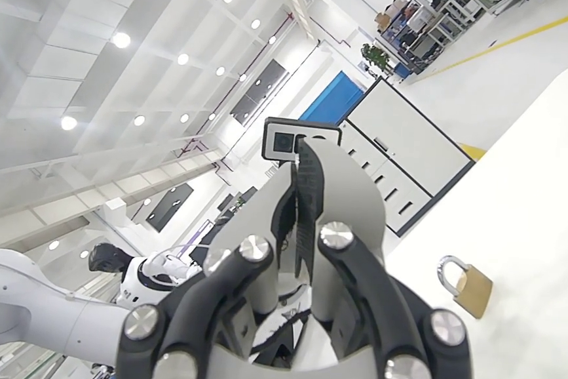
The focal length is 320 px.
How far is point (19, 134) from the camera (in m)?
3.66
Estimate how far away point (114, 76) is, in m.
4.19
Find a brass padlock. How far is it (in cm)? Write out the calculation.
Position in the image: (466, 288)
Edges: (453, 298), (477, 269)
Apparent size = √((477 − 453)² + (298 − 269)²) = 38 px
Actual size ≈ 4.1 cm
Distance from the camera = focal length × actual size / apparent size = 320 × 4.1 / 38 = 34.5 cm
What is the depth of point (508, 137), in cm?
51.7
